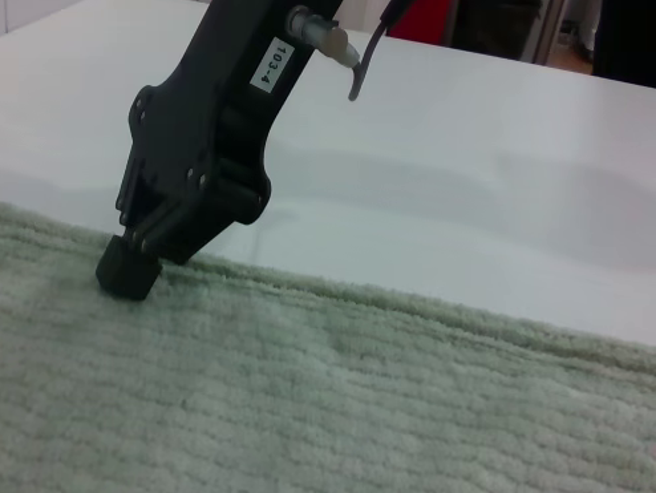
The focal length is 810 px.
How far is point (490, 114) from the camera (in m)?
0.538
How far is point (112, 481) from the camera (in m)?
0.238
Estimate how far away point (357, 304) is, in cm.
32.0
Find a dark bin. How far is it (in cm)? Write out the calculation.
Position in the image: (495, 19)
Opposite edges: (455, 13), (532, 27)
Size in pixels = sqrt((532 - 455)**2 + (27 - 13)**2) = 78 px
True size ~ 23.9 cm
Depth = focal length * true size / size in pixels = 810 * 23.9 / 78 = 248.2 cm
